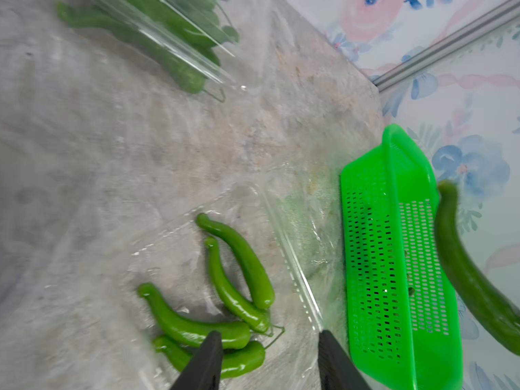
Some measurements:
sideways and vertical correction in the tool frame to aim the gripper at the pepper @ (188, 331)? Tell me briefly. You'd move 6.1 centimetres to the left and 6.4 centimetres down.
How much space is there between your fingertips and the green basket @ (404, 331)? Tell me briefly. About 24.2 centimetres.
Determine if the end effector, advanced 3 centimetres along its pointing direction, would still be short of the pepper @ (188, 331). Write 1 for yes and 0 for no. 1
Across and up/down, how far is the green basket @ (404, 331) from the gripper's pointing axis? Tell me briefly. It's 15.4 centimetres to the right and 14.9 centimetres down.
